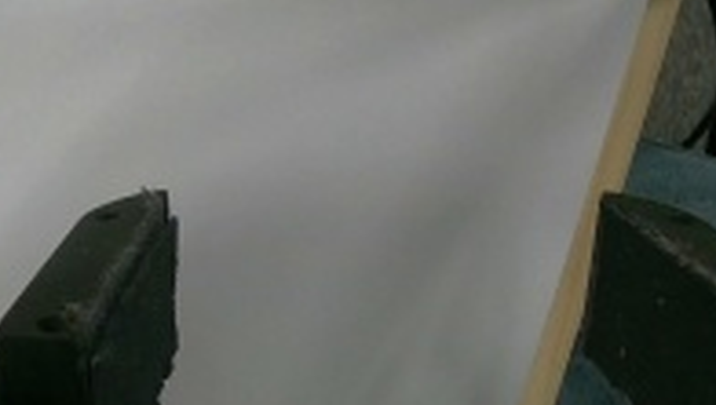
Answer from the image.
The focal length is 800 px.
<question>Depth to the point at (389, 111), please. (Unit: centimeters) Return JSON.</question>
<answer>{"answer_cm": 19.0}</answer>
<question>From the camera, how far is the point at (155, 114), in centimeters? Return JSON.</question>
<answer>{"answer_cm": 19.1}</answer>
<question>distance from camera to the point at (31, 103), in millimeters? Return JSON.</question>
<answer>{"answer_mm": 194}</answer>
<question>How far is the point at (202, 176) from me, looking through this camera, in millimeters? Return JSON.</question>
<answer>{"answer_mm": 180}</answer>
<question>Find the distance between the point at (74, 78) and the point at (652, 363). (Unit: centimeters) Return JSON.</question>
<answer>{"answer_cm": 15.9}</answer>
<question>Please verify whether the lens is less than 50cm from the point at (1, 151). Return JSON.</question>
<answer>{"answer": true}</answer>
